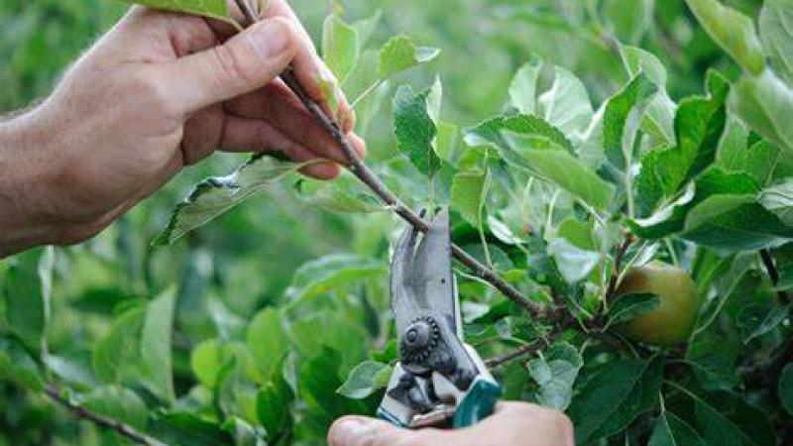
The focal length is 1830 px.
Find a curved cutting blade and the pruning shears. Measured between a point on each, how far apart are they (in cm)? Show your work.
Curved cutting blade: at (436, 271), depth ≈ 95.6 cm
Pruning shears: at (433, 340), depth ≈ 93.9 cm
Offset in the image plane ≈ 3.5 cm
Depth offset = 95.6 - 93.9 = 1.7 cm
Total distance = √(offset in the image plane² + depth offset²) = √(3.5² + 1.7²) = 3.9 cm
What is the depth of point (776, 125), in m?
0.866
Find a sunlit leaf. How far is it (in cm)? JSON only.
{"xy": [224, 195], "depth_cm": 97.9}
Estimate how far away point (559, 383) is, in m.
0.941
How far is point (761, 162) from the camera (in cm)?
96.1
